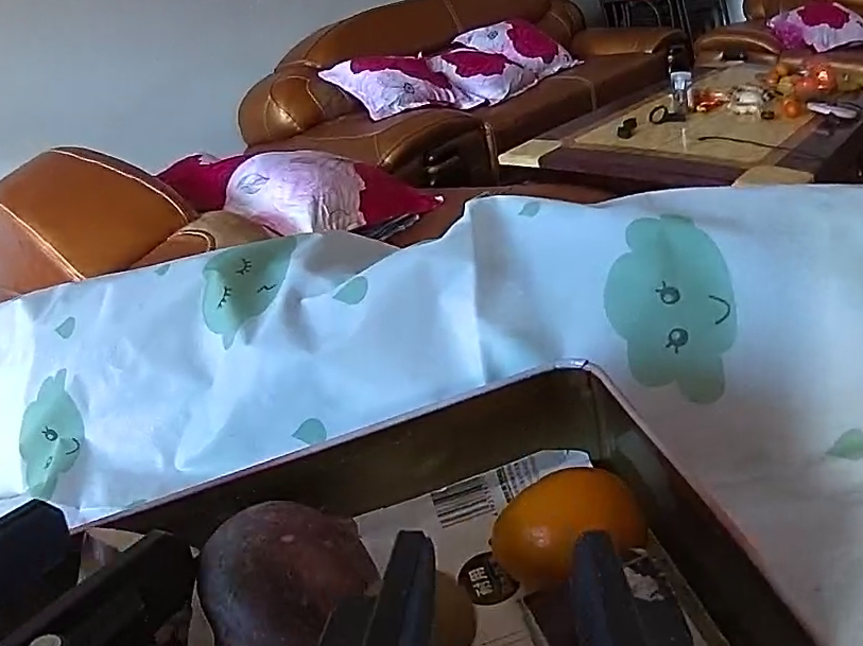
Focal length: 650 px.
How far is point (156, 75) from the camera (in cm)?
208.0
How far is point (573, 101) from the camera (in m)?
2.468
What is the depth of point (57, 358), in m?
0.267
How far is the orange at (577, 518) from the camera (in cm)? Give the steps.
Real size: about 4.1 cm
Endpoints: (491, 555), (632, 495)
Size in pixels = sqrt((632 - 491)^2 + (555 - 495)^2) = 153 px
Distance from the camera = focal length * real size / size in pixels = 650 * 4.1 / 153 = 17.4 cm
